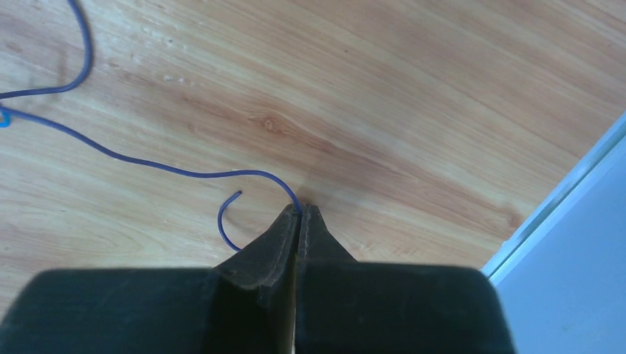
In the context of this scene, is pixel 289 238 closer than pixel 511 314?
Yes

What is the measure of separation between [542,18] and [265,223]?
14.3 cm

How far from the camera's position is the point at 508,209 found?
16.7 cm

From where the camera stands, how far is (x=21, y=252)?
0.146m

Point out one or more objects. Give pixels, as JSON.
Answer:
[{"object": "blue-purple strand", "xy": [171, 169]}]

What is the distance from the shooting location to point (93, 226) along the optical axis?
5.66 inches

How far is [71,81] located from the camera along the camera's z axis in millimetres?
113

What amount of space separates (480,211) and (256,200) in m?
0.116

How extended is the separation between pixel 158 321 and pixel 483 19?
13.9 centimetres

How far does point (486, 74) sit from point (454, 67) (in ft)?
0.050

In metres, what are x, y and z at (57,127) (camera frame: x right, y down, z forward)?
(-0.097, -0.018, 0.120)

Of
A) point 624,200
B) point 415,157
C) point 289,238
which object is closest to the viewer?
point 289,238

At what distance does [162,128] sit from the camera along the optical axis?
0.125 metres

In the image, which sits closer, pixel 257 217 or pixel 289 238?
pixel 289 238

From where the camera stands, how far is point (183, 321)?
0.098 feet

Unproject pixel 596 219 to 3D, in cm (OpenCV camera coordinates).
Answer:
(17.1, 2.7, 18.8)

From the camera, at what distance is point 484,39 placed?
4.79 inches

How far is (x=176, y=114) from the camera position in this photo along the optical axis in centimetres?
12.3
